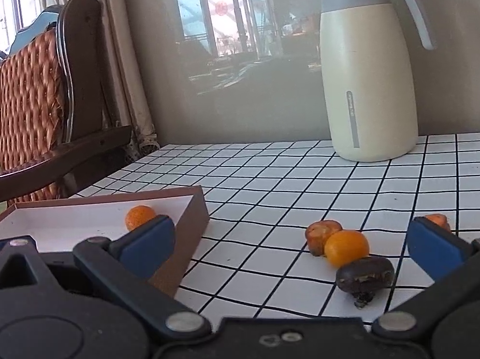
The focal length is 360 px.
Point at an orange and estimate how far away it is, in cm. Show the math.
Location: (345, 247)
Edges: (325, 254), (366, 238)
Size in the image = √((366 − 325)² + (254 − 238)²) = 44 px
Real size ≈ 3.5 cm
Distance = focal length × real size ÷ size in the image = 360 × 3.5 ÷ 44 = 28.6 cm
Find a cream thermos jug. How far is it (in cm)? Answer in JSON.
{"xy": [364, 55], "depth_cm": 46.1}
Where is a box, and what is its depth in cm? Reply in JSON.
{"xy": [58, 225], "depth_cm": 42.2}
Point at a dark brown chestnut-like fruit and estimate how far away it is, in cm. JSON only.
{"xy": [361, 278], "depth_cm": 23.3}
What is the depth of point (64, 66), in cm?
68.2
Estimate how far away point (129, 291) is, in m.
0.064
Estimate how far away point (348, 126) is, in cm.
49.2
